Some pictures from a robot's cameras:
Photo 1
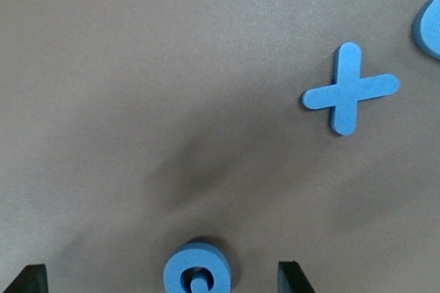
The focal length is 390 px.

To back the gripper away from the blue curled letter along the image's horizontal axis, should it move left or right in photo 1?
Left

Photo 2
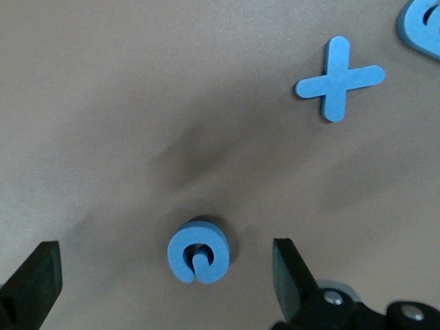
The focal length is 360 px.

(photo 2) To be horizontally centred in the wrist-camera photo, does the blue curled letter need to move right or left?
Left

